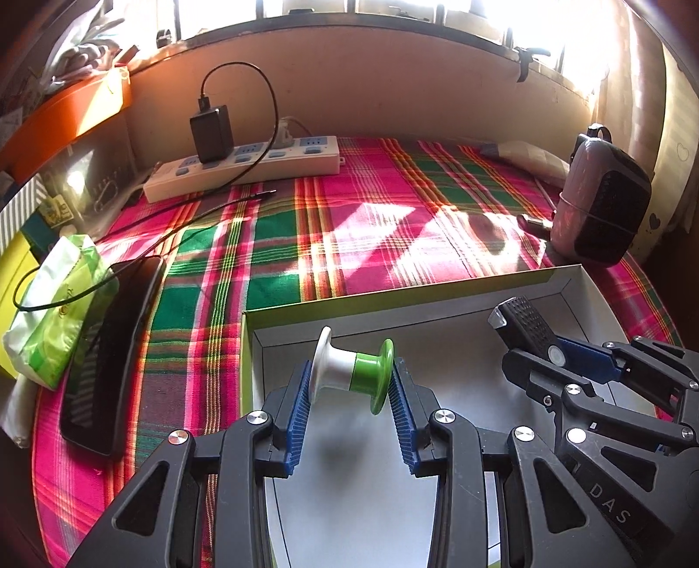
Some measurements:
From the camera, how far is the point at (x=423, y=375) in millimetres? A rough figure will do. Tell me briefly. That's 140 millimeters.
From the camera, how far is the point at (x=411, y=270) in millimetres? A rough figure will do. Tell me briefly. That's 191 millimeters.
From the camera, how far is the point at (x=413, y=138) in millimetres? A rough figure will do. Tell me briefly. That's 386 millimeters.
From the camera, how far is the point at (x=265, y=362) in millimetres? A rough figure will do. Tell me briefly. That's 143 millimeters.
